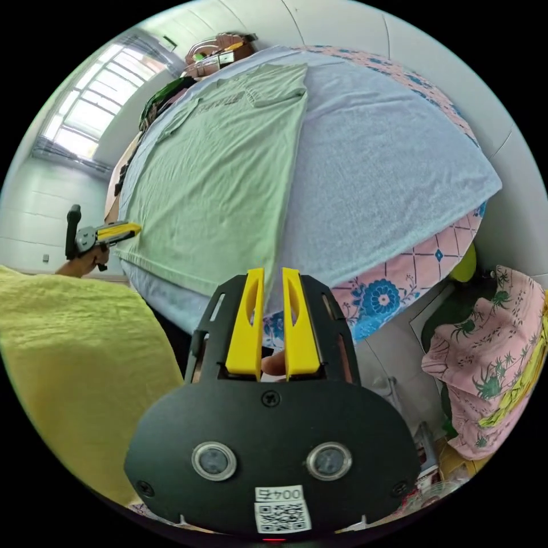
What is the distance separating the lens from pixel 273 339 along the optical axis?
239 mm
